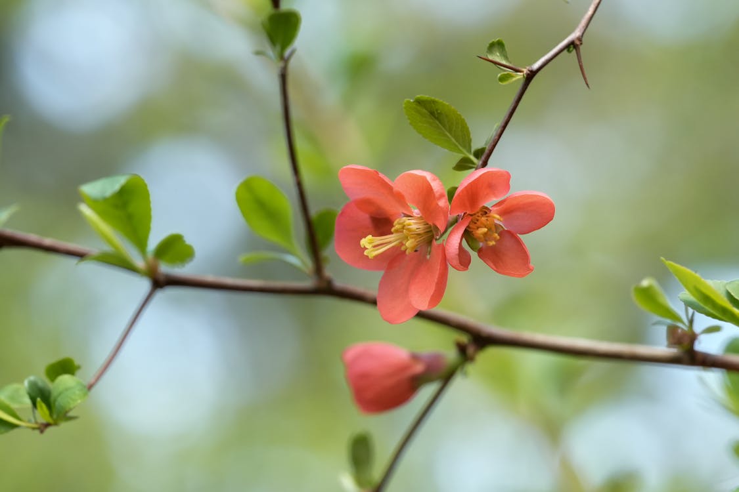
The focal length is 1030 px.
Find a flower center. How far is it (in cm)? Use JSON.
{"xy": [401, 237], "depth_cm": 32.2}
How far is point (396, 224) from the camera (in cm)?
31.7
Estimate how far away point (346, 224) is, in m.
0.328
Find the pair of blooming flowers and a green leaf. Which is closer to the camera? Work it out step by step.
Pair of blooming flowers: pixel (424, 225), depth ~ 31.8 cm
Green leaf: pixel (122, 206), depth ~ 35.3 cm
Comparison: 31.8 < 35.3
Closer: pair of blooming flowers
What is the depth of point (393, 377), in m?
0.415
